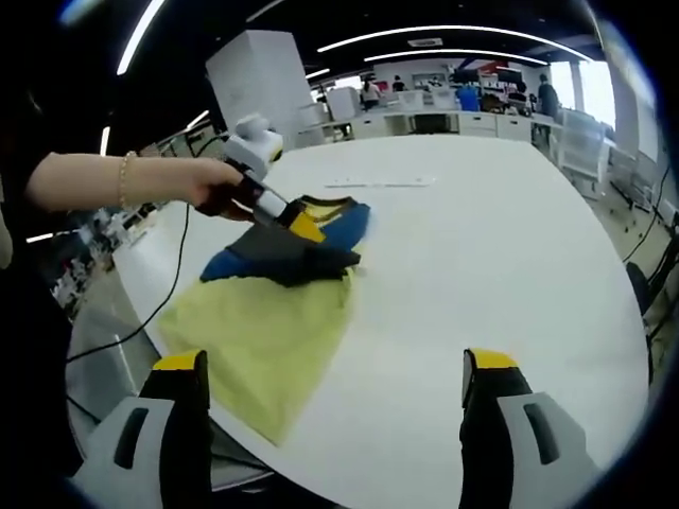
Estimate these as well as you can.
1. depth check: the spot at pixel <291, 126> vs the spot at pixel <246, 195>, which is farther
the spot at pixel <291, 126>
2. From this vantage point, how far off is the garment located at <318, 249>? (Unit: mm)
362 millimetres
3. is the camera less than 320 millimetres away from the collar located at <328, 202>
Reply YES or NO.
NO
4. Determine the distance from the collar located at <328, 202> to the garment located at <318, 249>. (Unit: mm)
178 millimetres
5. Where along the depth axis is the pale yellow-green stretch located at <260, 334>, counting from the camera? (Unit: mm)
270 millimetres
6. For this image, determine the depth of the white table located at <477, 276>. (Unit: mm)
253 millimetres
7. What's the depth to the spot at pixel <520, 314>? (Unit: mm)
188 millimetres
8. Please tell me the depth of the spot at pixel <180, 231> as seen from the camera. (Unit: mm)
739 millimetres
